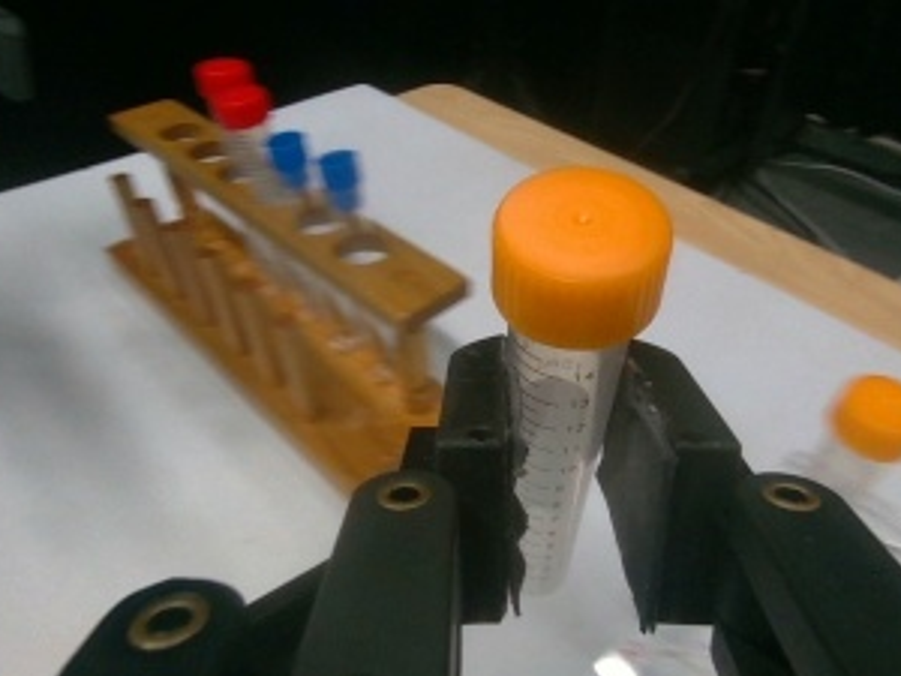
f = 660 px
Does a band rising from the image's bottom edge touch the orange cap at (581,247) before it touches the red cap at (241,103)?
yes

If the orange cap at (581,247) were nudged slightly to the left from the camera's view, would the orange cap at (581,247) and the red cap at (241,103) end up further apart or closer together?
closer together

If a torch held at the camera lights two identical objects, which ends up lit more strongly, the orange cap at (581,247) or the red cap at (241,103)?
the orange cap

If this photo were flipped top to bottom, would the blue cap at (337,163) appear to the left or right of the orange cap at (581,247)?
left

